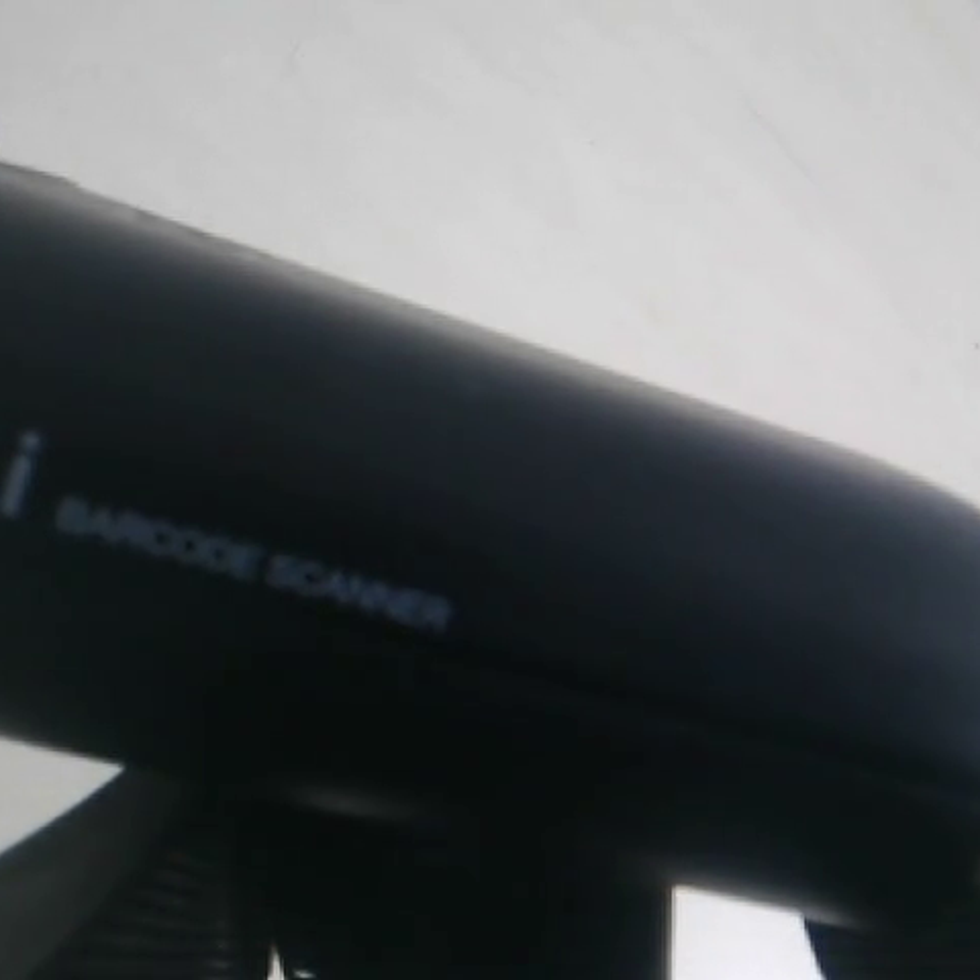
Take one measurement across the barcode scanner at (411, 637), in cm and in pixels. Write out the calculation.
Real size ≈ 3.4 cm
Opposite edges: (365, 821), (488, 334)
Size in the image = √((488 − 365)² + (821 − 334)²) = 502 px
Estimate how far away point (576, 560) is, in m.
0.06
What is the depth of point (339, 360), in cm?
6.3
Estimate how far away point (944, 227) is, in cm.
41.7
